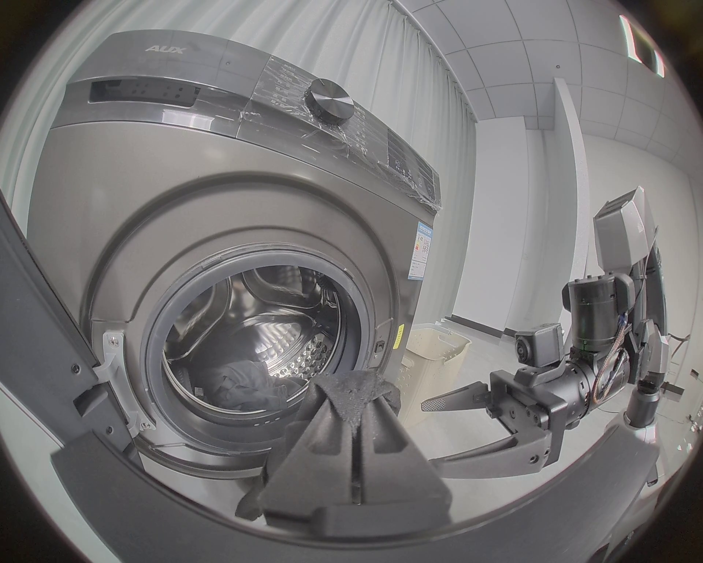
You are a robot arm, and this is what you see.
I need to know which of the surface at (219, 324) and the surface at (450, 365) is farther from the camera.
surface at (450, 365)

When you look at this picture and think about how far things are from the camera, which would you say is nearer, the surface at (332, 268) or the surface at (406, 237)?
surface at (332, 268)

Is it the surface at (317, 212) or the surface at (470, 241) that's closer to the camera?
surface at (317, 212)

How far is the surface at (450, 281) from me, looking through this camera? Give it in centimetres.
201.5

The surface at (219, 324) is how far from the surface at (470, 241)? Give it in centimetres.
255.3

